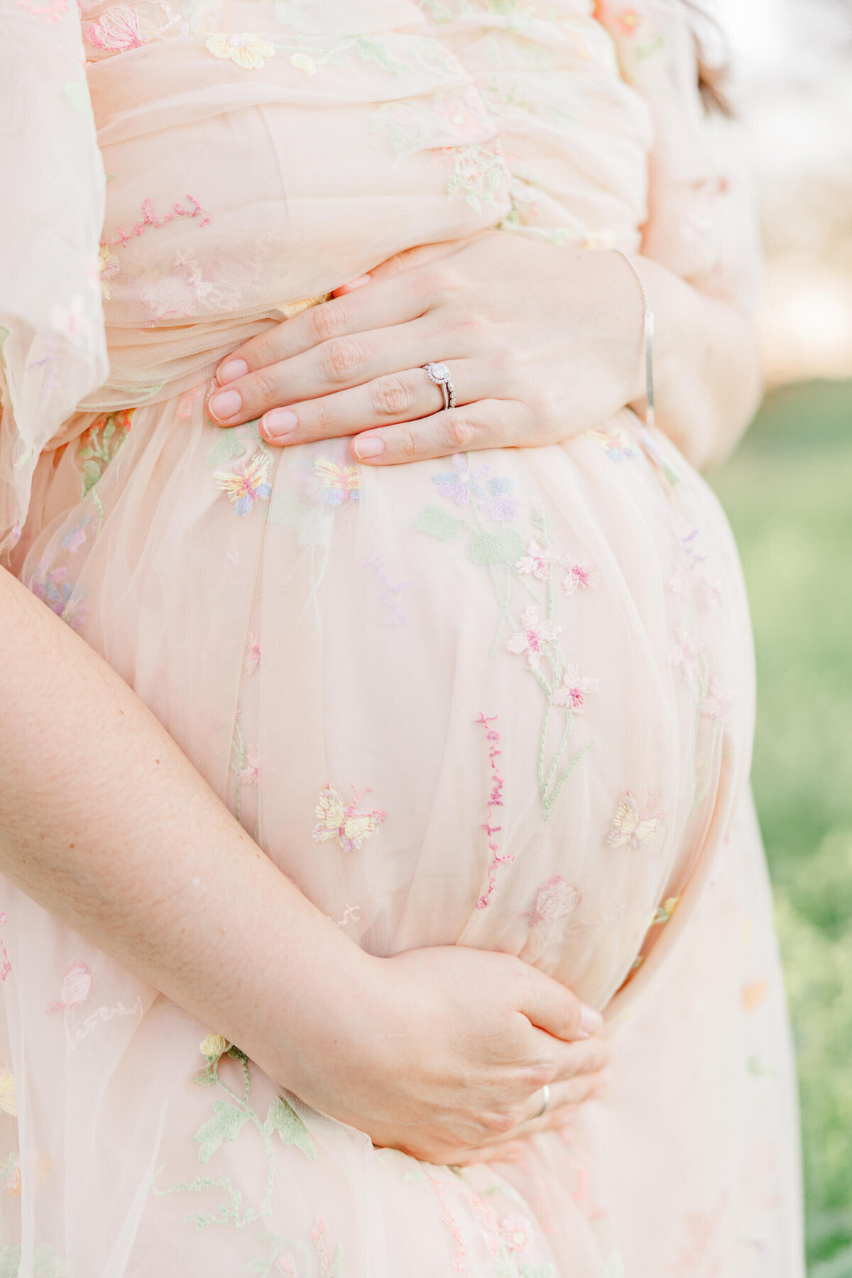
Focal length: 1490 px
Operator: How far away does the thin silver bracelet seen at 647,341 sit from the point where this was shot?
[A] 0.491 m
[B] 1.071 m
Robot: A
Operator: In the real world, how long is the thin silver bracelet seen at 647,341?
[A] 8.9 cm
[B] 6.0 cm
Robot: B
